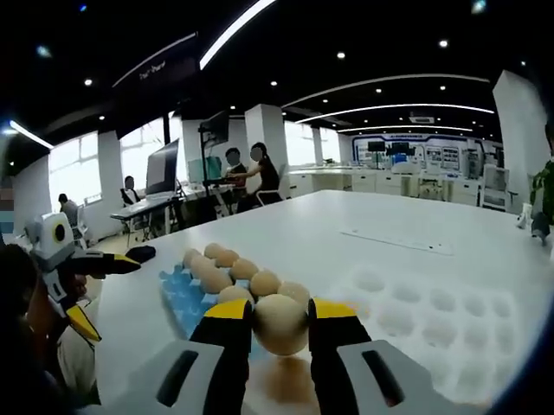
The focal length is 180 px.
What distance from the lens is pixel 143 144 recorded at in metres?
3.235

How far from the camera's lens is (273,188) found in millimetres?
2293

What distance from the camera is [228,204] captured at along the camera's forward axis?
2.293m

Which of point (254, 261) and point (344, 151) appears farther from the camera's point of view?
point (344, 151)

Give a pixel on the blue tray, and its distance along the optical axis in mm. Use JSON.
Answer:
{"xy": [177, 297], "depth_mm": 202}

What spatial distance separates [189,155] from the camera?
13.542ft

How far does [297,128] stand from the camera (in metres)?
5.510

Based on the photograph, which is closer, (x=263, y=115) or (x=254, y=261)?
(x=254, y=261)

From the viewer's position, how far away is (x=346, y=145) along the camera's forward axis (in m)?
5.743

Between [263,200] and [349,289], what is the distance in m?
2.089

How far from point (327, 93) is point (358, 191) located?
9.823 ft

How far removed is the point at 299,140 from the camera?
18.530 feet

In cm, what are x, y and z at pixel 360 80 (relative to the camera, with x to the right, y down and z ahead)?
(166.7, -277.7, 275.7)

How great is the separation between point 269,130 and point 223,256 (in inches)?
178.67

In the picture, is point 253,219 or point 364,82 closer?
point 253,219

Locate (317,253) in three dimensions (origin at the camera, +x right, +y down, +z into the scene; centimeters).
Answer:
(7.8, 8.2, 37.0)

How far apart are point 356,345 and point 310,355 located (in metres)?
0.094

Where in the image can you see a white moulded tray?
(433,320)

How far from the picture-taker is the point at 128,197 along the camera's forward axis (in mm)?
1689
